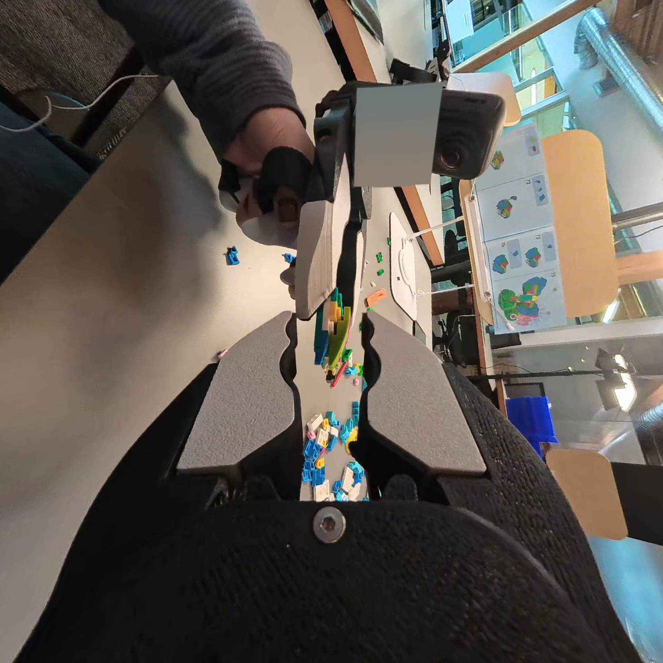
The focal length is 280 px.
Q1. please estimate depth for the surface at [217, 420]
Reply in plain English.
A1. About 7.4 cm from the camera.

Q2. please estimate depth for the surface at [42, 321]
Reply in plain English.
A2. About 13.8 cm from the camera.

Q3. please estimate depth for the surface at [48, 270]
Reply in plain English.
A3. About 14.1 cm from the camera.

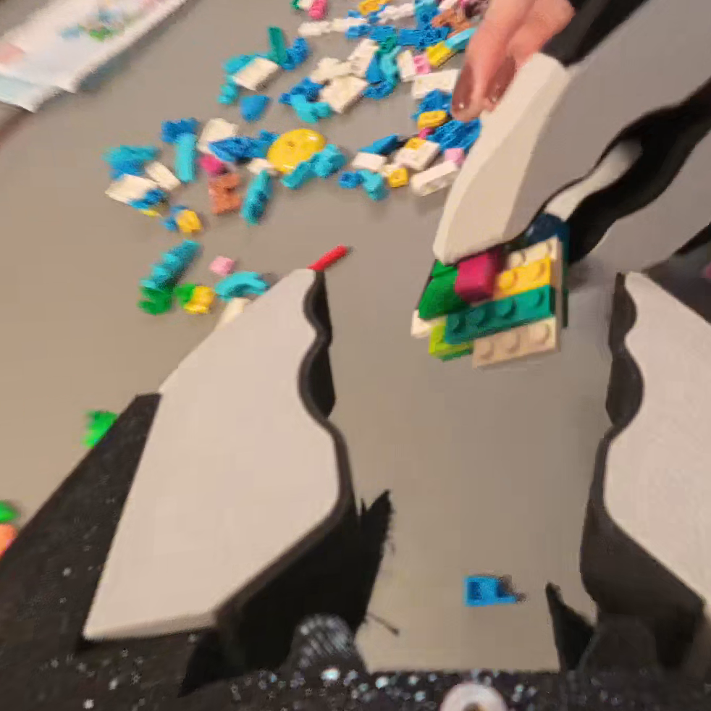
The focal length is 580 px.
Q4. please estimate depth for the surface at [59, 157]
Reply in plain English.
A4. About 40.7 cm from the camera.

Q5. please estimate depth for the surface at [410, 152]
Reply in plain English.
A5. About 28.1 cm from the camera.

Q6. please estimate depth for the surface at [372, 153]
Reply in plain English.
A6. About 29.0 cm from the camera.

